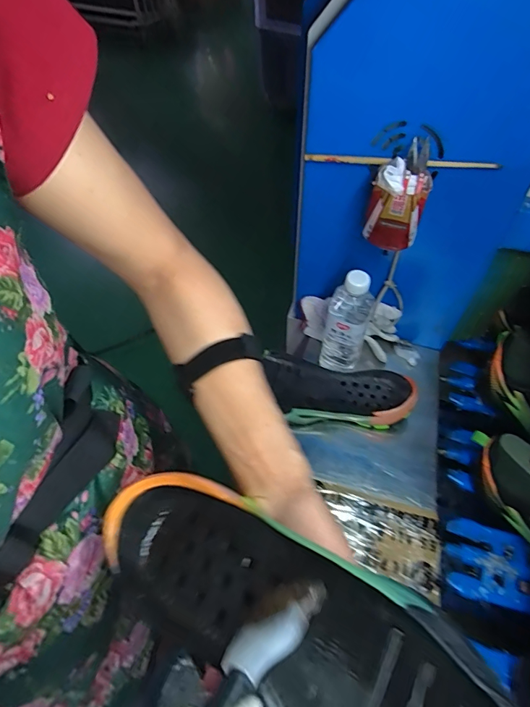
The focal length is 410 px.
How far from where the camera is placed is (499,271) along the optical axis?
57.8 centimetres

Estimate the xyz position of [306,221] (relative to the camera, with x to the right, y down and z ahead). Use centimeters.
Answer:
(6.9, -21.2, 62.1)

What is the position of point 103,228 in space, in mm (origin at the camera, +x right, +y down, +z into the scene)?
(-110, -88, 288)

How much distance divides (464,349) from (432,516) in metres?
0.345

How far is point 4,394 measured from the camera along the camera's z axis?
199mm

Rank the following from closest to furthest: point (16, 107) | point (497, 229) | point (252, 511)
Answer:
1. point (16, 107)
2. point (252, 511)
3. point (497, 229)

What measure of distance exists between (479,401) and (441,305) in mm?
180

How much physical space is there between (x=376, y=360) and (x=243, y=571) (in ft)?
1.650

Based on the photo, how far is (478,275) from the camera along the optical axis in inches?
23.46

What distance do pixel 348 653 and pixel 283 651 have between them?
4.4 centimetres

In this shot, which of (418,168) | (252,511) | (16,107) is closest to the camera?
(16,107)

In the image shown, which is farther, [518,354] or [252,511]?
[518,354]

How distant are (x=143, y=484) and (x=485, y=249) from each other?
21.15 inches

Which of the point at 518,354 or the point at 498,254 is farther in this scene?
the point at 518,354

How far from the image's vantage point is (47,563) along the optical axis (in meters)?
0.305

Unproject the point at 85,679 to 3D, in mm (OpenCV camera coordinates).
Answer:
(-144, 266, 380)

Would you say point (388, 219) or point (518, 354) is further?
point (518, 354)

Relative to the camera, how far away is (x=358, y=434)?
642mm

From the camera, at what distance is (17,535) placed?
293 mm

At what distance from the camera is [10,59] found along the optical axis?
7.27 inches

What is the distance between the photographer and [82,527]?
322mm

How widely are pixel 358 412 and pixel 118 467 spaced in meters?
0.367

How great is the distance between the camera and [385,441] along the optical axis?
0.647 m
